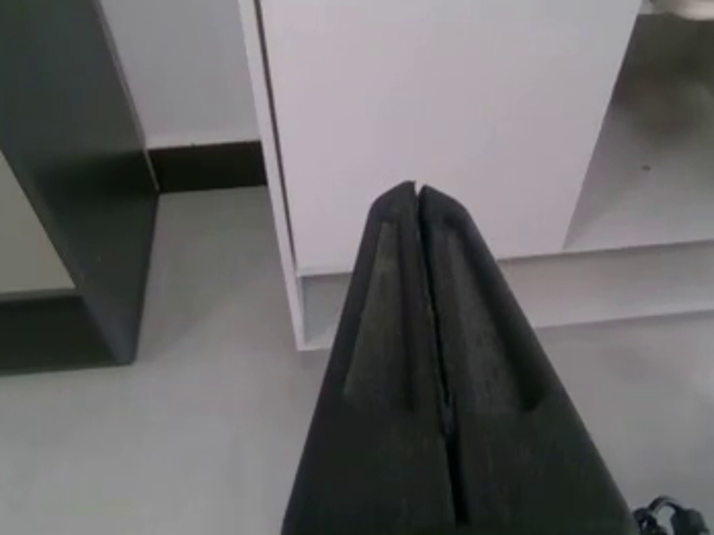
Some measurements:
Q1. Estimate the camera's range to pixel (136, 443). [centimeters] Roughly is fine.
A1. 62 centimeters

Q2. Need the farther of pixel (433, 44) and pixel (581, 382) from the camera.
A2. Pixel (581, 382)

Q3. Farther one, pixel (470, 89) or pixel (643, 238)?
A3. Pixel (643, 238)

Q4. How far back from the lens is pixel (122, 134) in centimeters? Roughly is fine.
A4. 67 centimeters

